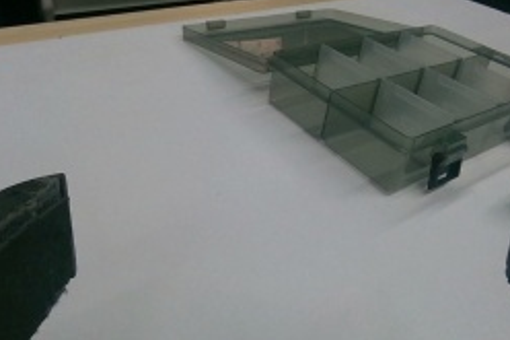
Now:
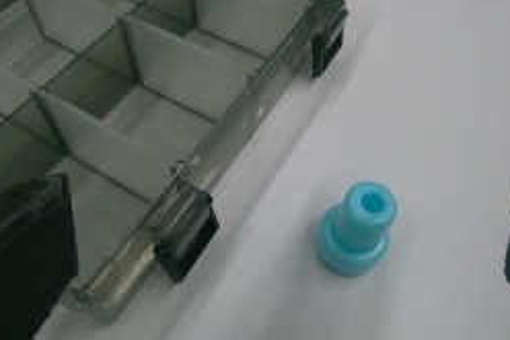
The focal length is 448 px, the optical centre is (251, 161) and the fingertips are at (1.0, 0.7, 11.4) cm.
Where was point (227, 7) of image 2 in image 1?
[479, 80]
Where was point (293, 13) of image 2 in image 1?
out of view
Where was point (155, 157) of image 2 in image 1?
[446, 113]
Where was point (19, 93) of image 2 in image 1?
[370, 76]
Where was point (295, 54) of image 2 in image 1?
out of view
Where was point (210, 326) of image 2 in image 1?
[444, 219]
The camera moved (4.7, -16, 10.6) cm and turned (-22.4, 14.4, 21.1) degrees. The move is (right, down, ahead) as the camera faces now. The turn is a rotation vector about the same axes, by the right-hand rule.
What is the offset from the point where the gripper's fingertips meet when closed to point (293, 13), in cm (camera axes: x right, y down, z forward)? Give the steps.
Match in image 1: out of view, so can't triangulate
Depth ≈ 19.8 cm
Right of the camera = (x - centre x) × depth / focal length = (293 - 251) × 19.8 / 448 = 1.9 cm
Down from the camera = (y - centre y) × depth / focal length = (13 - 161) × 19.8 / 448 = -6.5 cm
Offset = (right, down, depth) - fingertips = (1.9, -6.5, 19.8) - (1.0, 0.7, 11.4) = (0.9, -7.2, 8.4) cm
Between the fingers? no
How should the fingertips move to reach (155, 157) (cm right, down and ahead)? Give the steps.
Match in image 1: (446, 113)
Lens distortion: small
With the camera's turn undone = (446, 113) rotated by (22.4, -14.4, -21.1) degrees = (277, -124)
Disparity in y = -124 - 157 = -281 px
Pixels from centre = -124 - 161 = -285 px
Depth = (focal length × move down - pixels from centre × move ahead) / disparity = (448 × (-16) - (-285) × 10.6) / (-281) = (-7168 - (-3021)) / (-281) = -4147 / (-281) = 14.8 cm
Right of the camera = (x - centre x) × depth / focal length = (155 - 251) × 14.8 / 448 = -3.2 cm
Down from the camera = (y - centre y) × depth / focal length = (157 - 161) × 14.8 / 448 = -0.1 cm
Offset = (right, down, depth) - fingertips = (-3.2, -0.1, 14.8) - (1.0, 0.7, 11.4) = (-4.2, -0.8, 3.4) cm
Between the fingers? no
